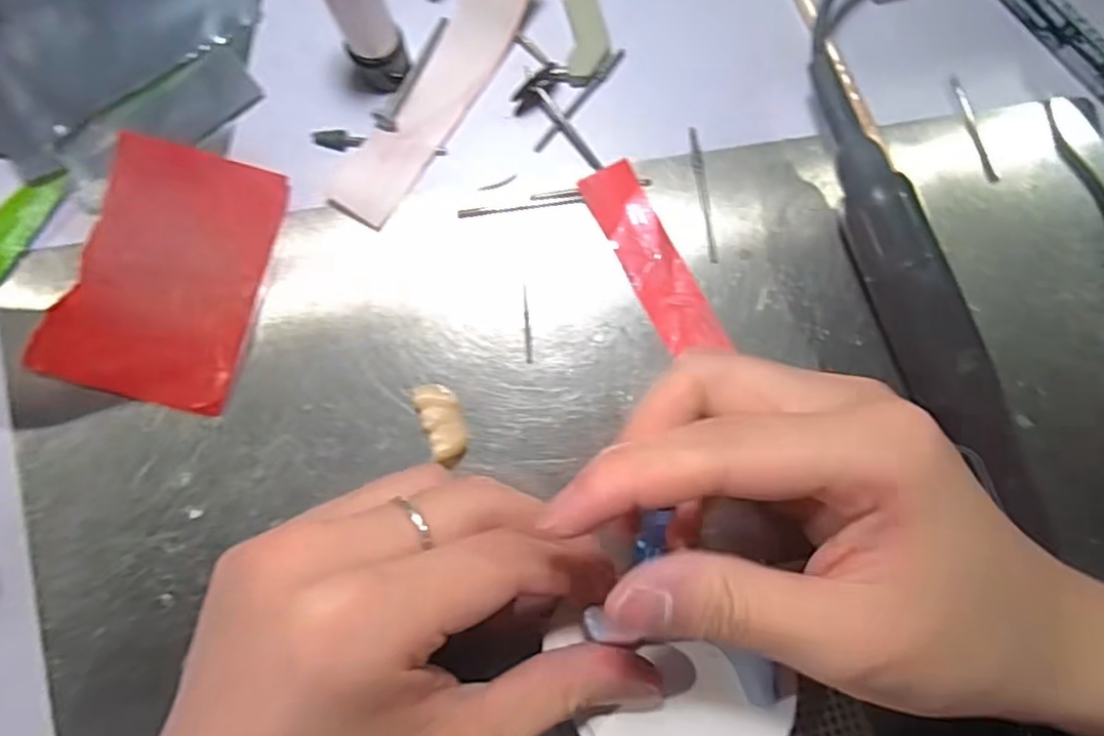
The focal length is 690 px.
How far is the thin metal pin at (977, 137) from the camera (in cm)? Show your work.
Edge pixels: (952, 77), (993, 184)
Physical span ≈ 4.4 cm
Span in pixels = √((993 - 952)² + (184 - 77)²) = 115 px
Distance = focal length × physical span / span in pixels = 690 × 4.4 / 115 = 26.4 cm
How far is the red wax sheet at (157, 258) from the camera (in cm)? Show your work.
Edge pixels: (193, 146), (117, 397)
Physical span ≈ 8.5 cm
Span in pixels = √((193 - 117)² + (397 - 146)²) = 262 px
Distance = focal length × physical span / span in pixels = 690 × 8.5 / 262 = 22.4 cm
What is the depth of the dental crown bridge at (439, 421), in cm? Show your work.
Edge pixels: (424, 384), (454, 467)
Physical span ≈ 2.9 cm
Span in pixels = √((454 - 424)² + (467 - 384)²) = 88 px
Distance = focal length × physical span / span in pixels = 690 × 2.9 / 88 = 22.7 cm
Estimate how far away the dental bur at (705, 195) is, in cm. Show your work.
Edge pixels: (691, 127), (713, 263)
Physical span ≈ 5.0 cm
Span in pixels = √((713 - 691)² + (263 - 127)²) = 138 px
Distance = focal length × physical span / span in pixels = 690 × 5.0 / 138 = 25.0 cm
